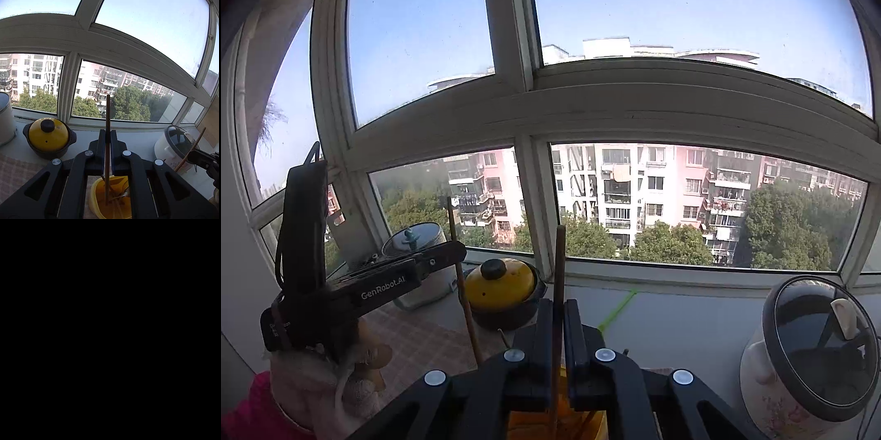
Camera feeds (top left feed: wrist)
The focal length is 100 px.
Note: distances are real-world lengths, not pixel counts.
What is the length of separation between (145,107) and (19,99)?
2.296 ft

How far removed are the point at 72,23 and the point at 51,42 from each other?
9.1cm

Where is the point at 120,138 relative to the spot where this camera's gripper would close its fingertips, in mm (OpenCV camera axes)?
(61, 120, 393)

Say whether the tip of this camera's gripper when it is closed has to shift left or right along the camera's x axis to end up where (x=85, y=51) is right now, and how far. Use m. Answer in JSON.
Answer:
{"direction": "left", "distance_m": 0.072}

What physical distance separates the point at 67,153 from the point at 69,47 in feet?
1.24

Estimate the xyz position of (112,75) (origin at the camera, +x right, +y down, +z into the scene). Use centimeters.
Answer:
(1.5, -14.9, 43.3)

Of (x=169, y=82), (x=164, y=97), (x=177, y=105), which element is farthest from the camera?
(x=177, y=105)

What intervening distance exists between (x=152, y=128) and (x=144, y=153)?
0.26m

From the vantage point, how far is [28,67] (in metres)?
0.30

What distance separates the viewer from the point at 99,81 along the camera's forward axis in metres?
0.43

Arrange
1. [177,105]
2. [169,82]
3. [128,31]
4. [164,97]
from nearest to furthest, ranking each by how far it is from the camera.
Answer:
[128,31] → [169,82] → [164,97] → [177,105]

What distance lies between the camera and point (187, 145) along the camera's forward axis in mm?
362

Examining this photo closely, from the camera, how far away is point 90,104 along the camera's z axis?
492 millimetres

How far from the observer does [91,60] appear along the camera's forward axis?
34.8 cm

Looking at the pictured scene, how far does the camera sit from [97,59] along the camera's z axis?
34.0 cm

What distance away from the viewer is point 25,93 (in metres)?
0.36

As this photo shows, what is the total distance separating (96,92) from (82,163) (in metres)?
0.41

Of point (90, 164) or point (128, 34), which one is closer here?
point (90, 164)

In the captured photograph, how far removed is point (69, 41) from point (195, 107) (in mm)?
1296

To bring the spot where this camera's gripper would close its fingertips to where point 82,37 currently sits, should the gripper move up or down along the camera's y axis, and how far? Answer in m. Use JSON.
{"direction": "up", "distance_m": 0.256}

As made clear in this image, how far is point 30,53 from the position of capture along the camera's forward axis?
26.6 cm

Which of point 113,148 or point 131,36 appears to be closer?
point 113,148

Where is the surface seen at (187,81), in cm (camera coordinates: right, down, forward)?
(48.7, -17.1, 50.1)

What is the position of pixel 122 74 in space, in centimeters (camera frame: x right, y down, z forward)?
(5.7, -15.4, 44.4)

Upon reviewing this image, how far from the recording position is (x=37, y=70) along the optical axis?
0.33 meters

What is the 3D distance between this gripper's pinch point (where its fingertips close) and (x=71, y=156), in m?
0.29

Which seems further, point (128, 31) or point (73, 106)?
point (73, 106)
